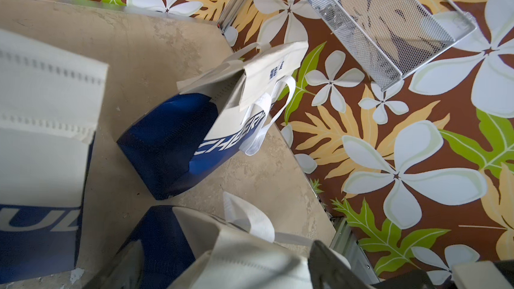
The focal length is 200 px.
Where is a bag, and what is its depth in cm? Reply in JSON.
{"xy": [159, 148], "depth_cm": 30.5}
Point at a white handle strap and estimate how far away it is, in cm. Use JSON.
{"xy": [251, 145], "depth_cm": 33.5}
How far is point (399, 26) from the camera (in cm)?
43.2
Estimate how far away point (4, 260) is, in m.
0.139
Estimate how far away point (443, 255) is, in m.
0.477
